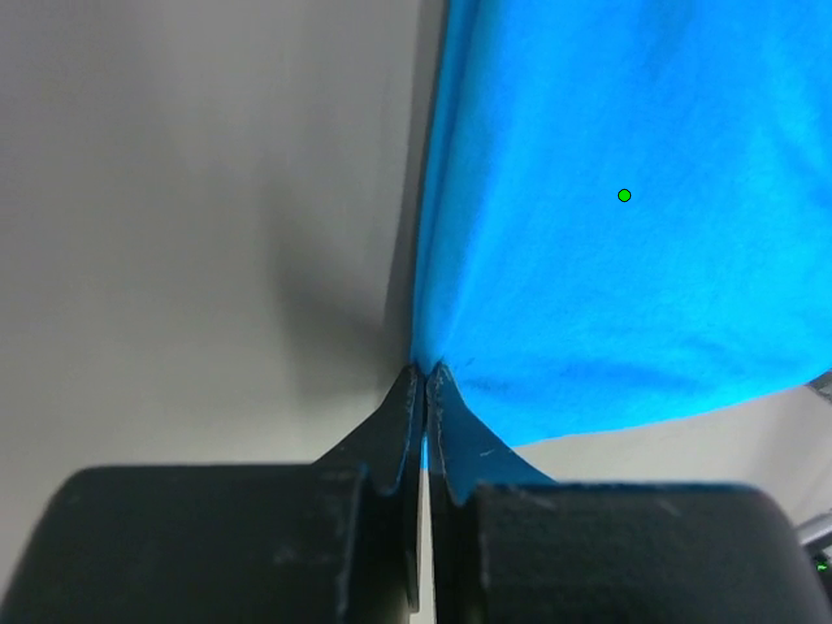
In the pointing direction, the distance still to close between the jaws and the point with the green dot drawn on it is 0.035 metres.
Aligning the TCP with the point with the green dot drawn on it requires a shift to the right.
